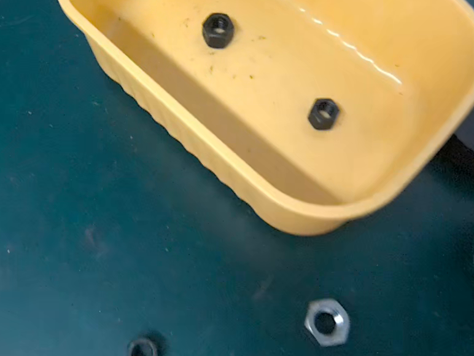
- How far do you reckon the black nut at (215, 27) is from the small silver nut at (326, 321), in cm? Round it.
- 22 centimeters
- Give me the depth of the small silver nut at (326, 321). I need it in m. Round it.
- 0.25 meters
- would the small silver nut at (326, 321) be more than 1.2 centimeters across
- yes
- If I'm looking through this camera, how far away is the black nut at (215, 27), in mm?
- 320 millimeters
